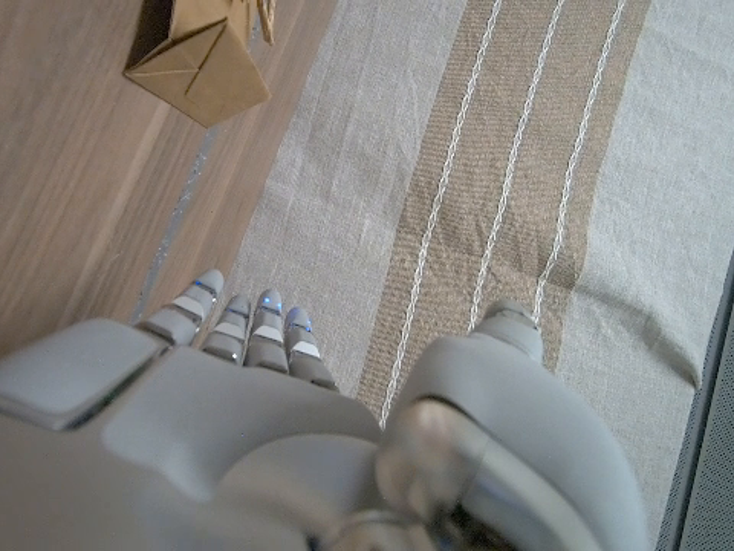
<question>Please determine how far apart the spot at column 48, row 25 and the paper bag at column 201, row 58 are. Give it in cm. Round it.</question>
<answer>approx. 8 cm</answer>
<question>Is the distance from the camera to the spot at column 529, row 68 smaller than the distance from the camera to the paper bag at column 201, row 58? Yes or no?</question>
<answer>no</answer>
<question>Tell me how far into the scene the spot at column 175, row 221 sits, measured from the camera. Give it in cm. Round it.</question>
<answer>approx. 28 cm</answer>
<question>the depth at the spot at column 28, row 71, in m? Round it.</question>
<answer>approx. 0.11 m</answer>
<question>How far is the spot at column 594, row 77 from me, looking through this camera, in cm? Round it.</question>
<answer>approx. 69 cm</answer>
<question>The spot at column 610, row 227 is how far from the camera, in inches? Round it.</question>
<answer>approx. 26 in</answer>
